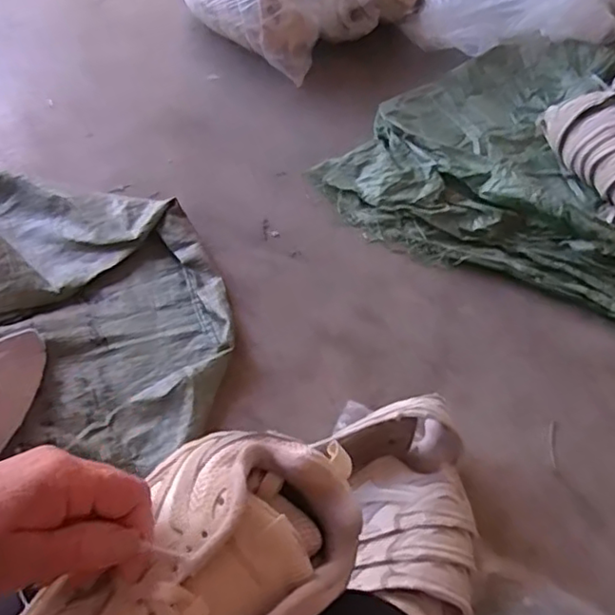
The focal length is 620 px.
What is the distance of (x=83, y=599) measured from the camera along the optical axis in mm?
345

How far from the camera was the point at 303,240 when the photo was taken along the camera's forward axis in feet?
3.508

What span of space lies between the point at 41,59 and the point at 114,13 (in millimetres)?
250

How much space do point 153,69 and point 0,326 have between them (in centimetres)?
69.4

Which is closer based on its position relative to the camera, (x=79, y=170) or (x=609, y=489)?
(x=609, y=489)

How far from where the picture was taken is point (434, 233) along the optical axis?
43.15 inches

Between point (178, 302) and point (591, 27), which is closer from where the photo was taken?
point (178, 302)

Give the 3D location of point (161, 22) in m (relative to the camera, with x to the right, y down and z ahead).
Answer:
(-0.343, -0.667, 1.389)

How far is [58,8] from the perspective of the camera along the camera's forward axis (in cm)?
135.7

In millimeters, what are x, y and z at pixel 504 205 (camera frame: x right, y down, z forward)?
(354, -185, 1123)

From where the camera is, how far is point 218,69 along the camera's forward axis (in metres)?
1.312

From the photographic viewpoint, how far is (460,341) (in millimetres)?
983

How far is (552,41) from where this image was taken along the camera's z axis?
1.475 meters

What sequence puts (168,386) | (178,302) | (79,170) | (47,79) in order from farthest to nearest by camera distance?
(47,79), (79,170), (178,302), (168,386)

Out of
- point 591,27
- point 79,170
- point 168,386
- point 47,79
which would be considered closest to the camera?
point 168,386

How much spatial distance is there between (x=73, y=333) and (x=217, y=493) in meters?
0.614

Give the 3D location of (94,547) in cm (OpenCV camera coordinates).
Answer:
(-10.5, 11.7, 31.7)

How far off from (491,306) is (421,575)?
481 millimetres

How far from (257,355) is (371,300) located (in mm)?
207

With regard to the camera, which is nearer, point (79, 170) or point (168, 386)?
point (168, 386)

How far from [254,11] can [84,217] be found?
0.577 m

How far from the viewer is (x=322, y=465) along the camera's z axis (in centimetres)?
38.1

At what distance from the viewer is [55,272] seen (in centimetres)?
94.0
